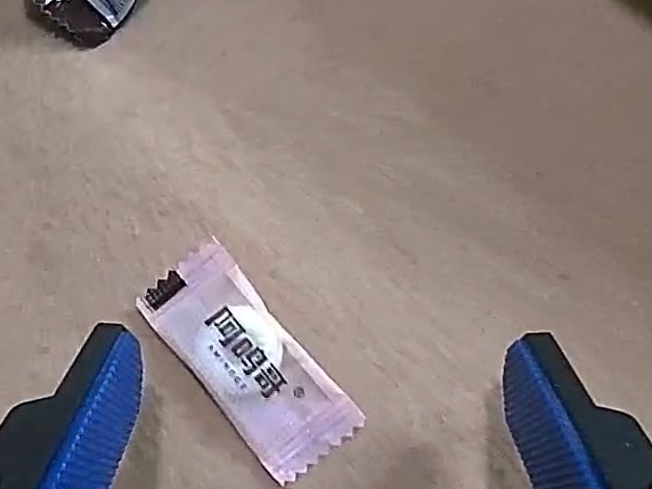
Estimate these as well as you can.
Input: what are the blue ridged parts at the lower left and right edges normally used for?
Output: Gripping and picking things up
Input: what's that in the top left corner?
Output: It's a dark, shiny wrapper with a zigzag edge, partly cut off by the frame.
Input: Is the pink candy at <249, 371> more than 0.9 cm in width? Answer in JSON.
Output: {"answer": true}
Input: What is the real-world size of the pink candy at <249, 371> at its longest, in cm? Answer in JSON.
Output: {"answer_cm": 5.0}
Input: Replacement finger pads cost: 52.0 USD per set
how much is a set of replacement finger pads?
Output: A set of replacement finger pads costs 52.0 USD.
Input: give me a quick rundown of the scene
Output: A small pale pink packet with dark Chinese characters lies on a plain tan surface, between two black and blue gripper fingers. Part of another, darker wrapper shows at the top left. The rest of the surface is mostly empty.
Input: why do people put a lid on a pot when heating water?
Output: A lid keeps the heat and steam in, so the water boils faster.
